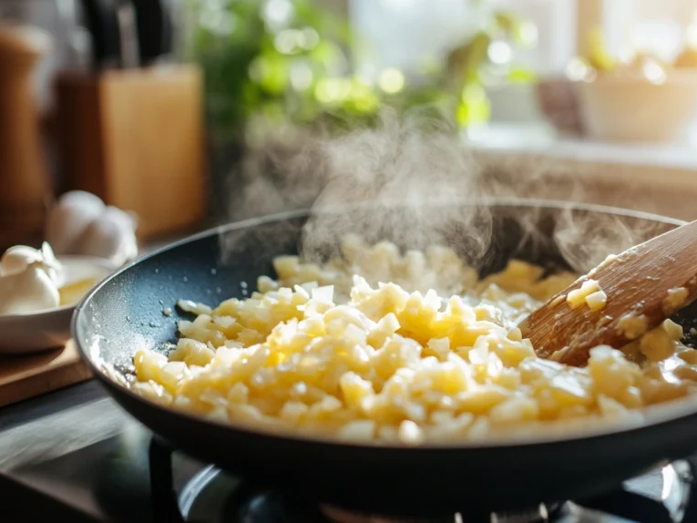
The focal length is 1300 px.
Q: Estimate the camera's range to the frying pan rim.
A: 48.9 cm
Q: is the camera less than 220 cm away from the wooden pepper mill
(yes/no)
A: yes
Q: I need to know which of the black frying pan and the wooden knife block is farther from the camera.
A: the wooden knife block
